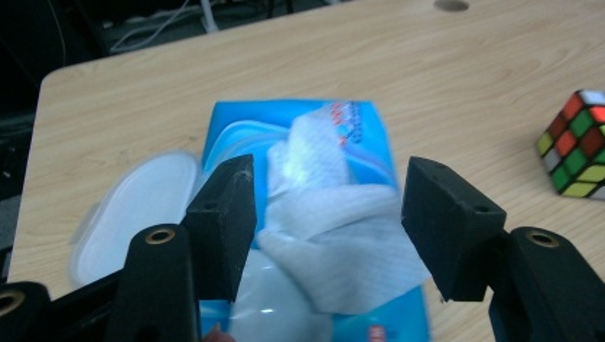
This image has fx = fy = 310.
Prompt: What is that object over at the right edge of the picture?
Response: A colorful puzzle cube

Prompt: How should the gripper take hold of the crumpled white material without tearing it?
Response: Pinch it gently and lift slowly

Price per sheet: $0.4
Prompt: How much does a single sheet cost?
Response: A single sheet costs $0.4.

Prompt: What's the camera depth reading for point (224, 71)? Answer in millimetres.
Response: 366 mm

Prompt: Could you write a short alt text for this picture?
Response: A black two-fingered gripper hovers over a blue pack with crumpled white material on a wooden table.

